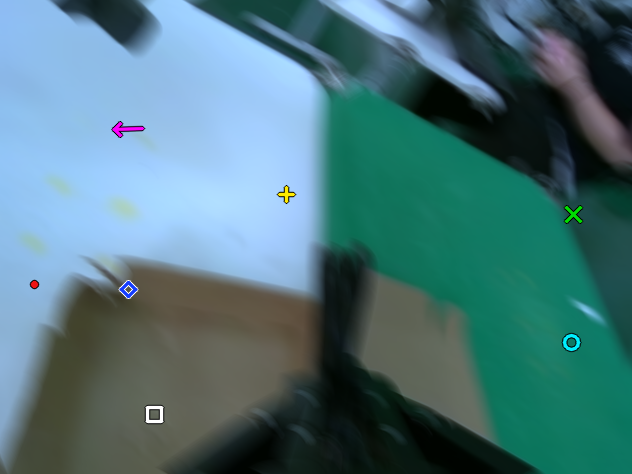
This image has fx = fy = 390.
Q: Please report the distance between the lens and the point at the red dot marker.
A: Somewhere near 291 millimetres.
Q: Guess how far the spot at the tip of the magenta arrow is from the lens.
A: Approximately 393 millimetres.
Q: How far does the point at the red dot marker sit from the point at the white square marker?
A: 134 millimetres
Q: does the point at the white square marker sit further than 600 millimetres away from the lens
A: no
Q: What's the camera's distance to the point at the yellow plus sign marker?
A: About 468 millimetres from the camera.
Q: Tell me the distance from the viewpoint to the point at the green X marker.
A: Looks like 2640 millimetres.
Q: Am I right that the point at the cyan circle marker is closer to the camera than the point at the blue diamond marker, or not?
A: no
